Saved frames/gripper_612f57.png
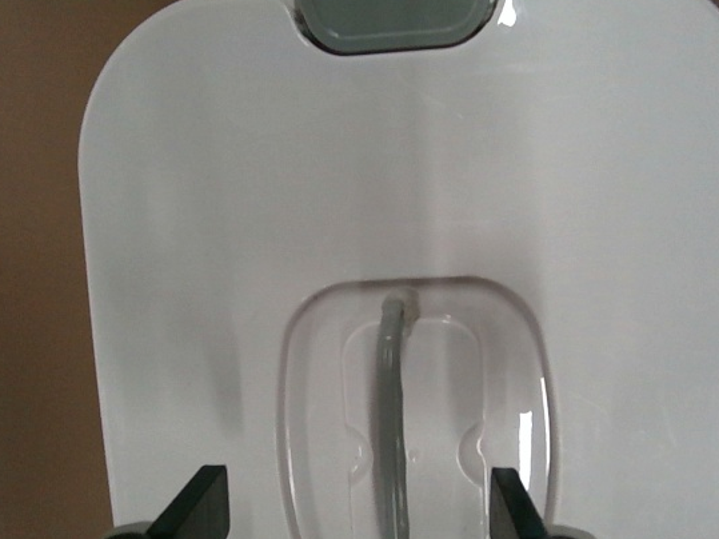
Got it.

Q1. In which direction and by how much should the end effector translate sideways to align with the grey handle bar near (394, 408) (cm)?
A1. Right: 1 centimetre.

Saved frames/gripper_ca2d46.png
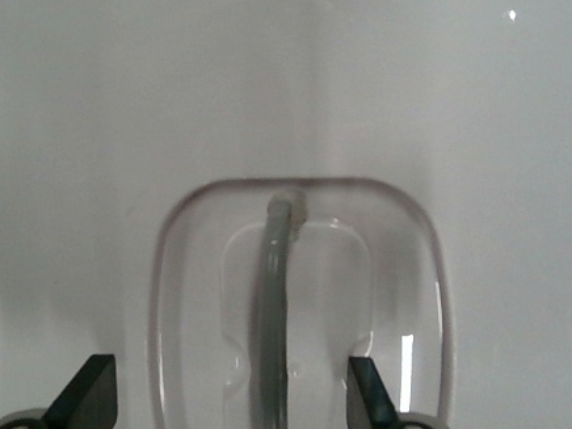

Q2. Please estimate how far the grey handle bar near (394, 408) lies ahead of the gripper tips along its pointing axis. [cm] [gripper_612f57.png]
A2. About 2 centimetres.

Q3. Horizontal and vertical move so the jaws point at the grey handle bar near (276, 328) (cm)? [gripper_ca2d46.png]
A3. Right: 1 centimetre, up: 2 centimetres.

